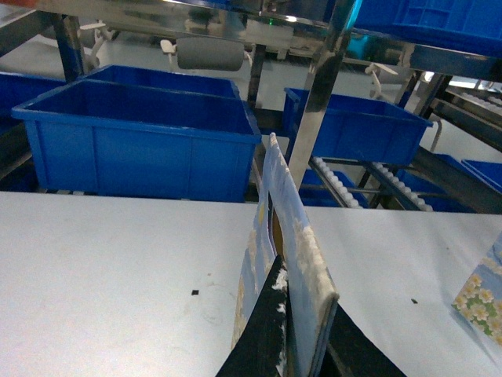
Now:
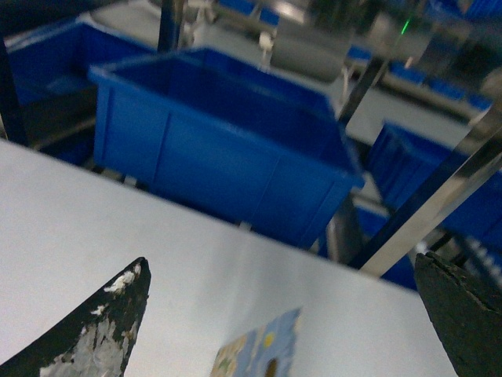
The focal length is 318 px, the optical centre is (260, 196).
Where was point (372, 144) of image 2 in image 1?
[282, 109]
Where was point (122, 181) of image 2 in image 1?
[70, 194]
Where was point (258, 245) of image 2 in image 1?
[196, 207]
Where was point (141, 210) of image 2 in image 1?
[95, 209]
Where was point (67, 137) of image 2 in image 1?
[9, 175]
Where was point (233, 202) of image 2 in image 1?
[169, 184]
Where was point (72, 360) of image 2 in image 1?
on the gripper
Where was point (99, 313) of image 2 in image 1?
on the gripper
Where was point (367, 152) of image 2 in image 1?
[281, 119]
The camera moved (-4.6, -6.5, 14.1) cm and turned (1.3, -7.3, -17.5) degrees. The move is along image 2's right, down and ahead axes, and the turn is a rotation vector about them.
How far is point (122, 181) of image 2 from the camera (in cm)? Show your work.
Same point in image 1: (70, 194)
Lens distortion: small
Without the rotation = (70, 194) rotated by (-1.3, 7.3, 17.5) degrees = (129, 154)
Parallax in y = 154 - 181 = -27 px
Pixels from centre = 154 - 196 = -42 px
Depth = (focal length * move down - pixels from centre * move ahead) / parallax = (318 * (-6.5) - (-42) * 14.1) / (-27) = (-2067 - (-592.2)) / (-27) = -1474.8 / (-27) = 54.6 cm
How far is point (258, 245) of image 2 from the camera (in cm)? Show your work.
Same point in image 1: (196, 207)
Lens distortion: small
Without the rotation = (196, 207) rotated by (-1.3, 7.3, 17.5) degrees = (235, 201)
Parallax in y = 201 - 245 = -44 px
Pixels from centre = 201 - 196 = 5 px
Depth = (focal length * move down - pixels from centre * move ahead) / parallax = (318 * (-6.5) - 5 * 14.1) / (-44) = (-2067 - 70.5) / (-44) = -2137.5 / (-44) = 48.6 cm
